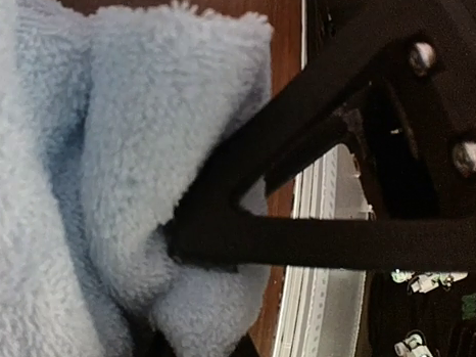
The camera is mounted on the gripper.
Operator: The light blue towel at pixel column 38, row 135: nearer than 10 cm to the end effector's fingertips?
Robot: Yes
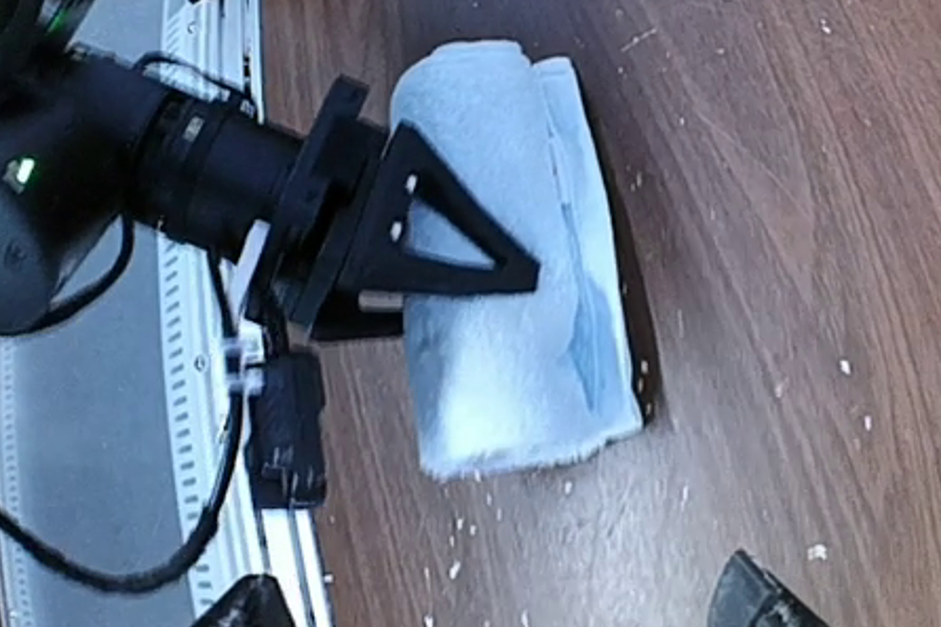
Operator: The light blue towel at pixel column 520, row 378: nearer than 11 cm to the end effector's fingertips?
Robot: No
